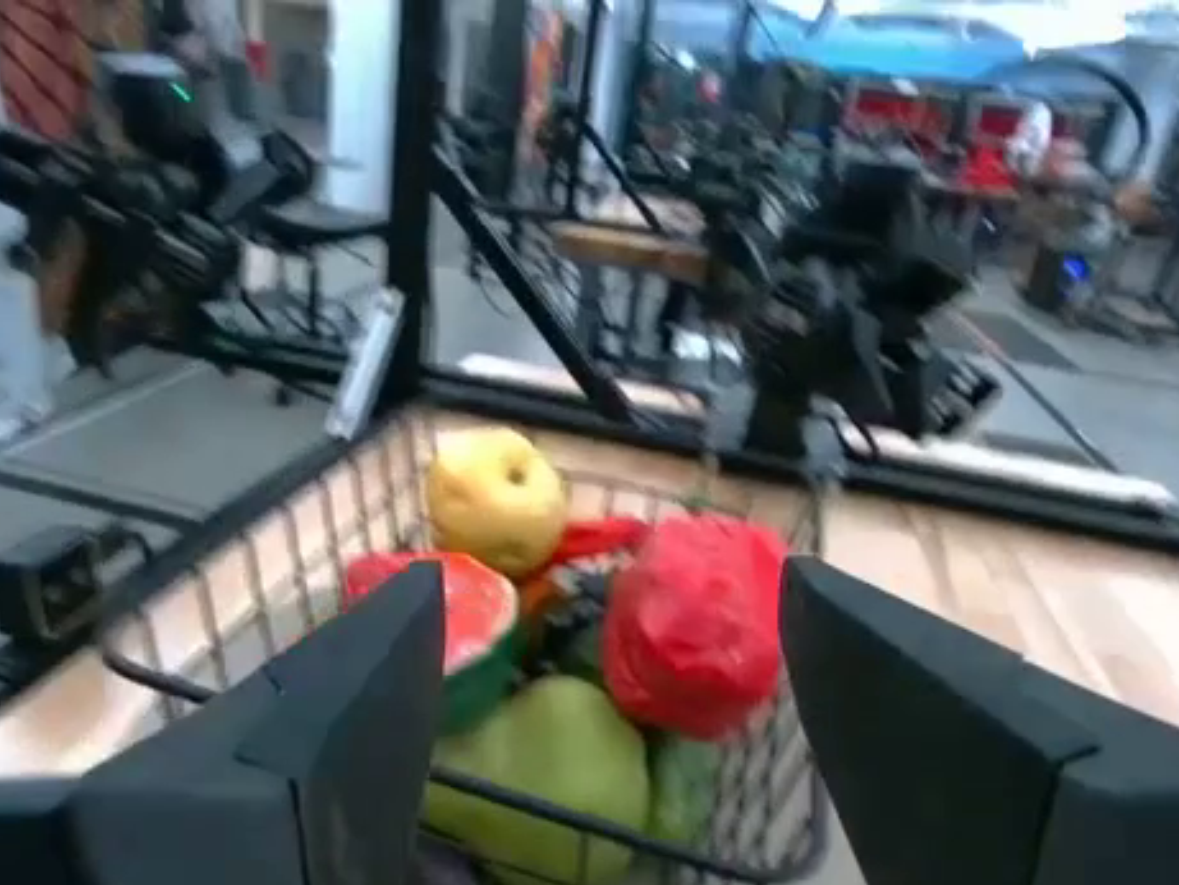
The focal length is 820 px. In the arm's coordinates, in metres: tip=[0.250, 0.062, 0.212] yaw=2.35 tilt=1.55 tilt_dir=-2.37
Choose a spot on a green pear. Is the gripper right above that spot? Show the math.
Green pear: at (556, 745)
Where the gripper would land: below the image
Gap right in the image ≈ 0.014 m
Gap up in the image ≈ 0.148 m
Image right, in the arm's axes = (cos(yaw), sin(yaw)) = (cos(2.35), sin(2.35)) = (-0.703, 0.711)
Image up, in the arm's axes = (-sin(yaw), cos(yaw)) = (-0.711, -0.703)
Move = gap right · image right + gap up · image up = 0.014 · (-0.703, 0.711) + 0.148 · (-0.711, -0.703) = (-0.115, -0.094) m
Goal = tip + move = (0.250, 0.062) + (-0.115, -0.094) = (0.135, -0.032) m
Distance to move = √((-0.115)² + (-0.094)²) = 0.149 m
Lined up (within 0.02 m)? 0.149 ≥ 0.02, so no
